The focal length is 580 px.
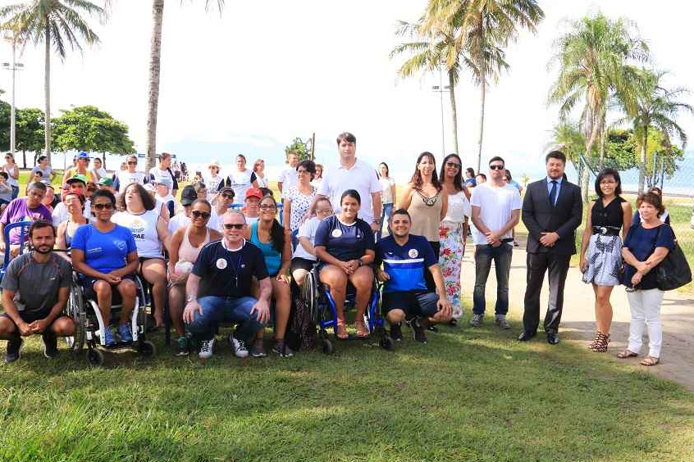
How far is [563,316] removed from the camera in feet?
23.5

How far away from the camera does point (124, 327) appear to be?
16.1 feet

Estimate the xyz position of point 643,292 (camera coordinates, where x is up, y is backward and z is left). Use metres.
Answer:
(-0.58, -5.36, -2.75)

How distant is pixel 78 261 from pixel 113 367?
1021 mm

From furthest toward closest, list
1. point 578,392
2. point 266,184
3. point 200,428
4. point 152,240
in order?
point 266,184
point 152,240
point 578,392
point 200,428

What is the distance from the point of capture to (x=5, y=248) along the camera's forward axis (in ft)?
19.7

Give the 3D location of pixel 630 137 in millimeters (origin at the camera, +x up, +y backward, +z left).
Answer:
(9050, -55702, -27320)

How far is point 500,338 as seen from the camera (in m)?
6.03

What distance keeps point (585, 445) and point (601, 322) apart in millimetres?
2400

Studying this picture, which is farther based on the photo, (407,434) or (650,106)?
(650,106)

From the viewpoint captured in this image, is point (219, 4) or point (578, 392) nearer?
point (578, 392)

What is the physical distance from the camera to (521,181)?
2672 inches

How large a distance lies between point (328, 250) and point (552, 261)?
2355 millimetres

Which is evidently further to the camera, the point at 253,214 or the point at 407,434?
the point at 253,214

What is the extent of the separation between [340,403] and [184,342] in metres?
1.73

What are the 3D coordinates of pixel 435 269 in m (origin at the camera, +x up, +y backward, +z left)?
(-0.38, -5.72, -0.87)

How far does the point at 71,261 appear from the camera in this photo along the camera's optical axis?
17.1ft

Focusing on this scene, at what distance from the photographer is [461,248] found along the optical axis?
21.9 feet

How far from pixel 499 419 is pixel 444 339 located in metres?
2.00

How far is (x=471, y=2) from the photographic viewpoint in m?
22.4

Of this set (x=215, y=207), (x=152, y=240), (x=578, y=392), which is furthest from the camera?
(x=215, y=207)

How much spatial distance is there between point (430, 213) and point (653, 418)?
290cm

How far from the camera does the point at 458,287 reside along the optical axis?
6.63m
